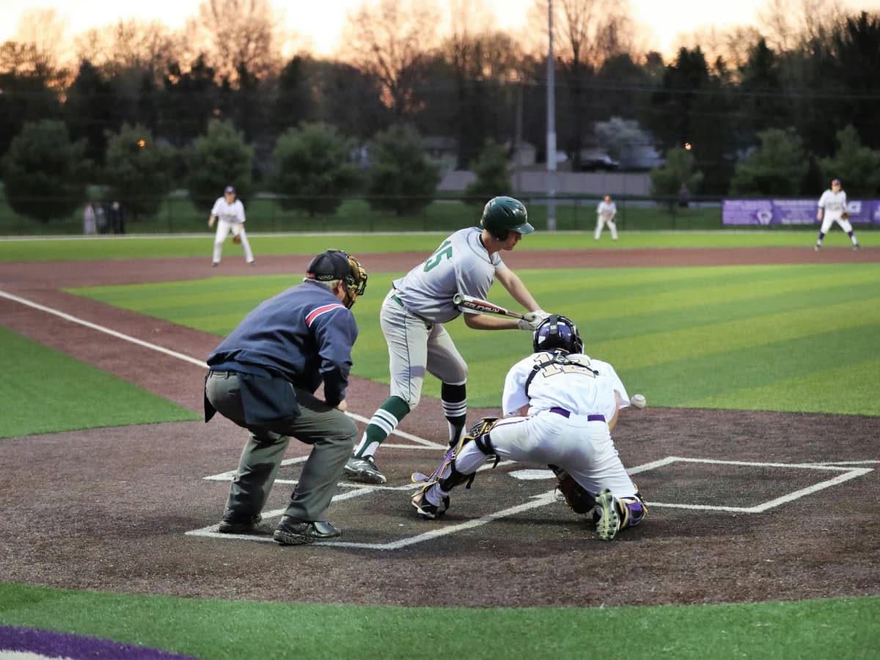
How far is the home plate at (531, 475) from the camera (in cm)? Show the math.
Opposite edges: (509, 474), (554, 474)
Real size: about 33.8 cm
Size in the image = 554 - 509 = 45 px
Focal length: about 1100 px
Depth = focal length * real size / size in the image = 1100 * 33.8 / 45 = 826.2 cm
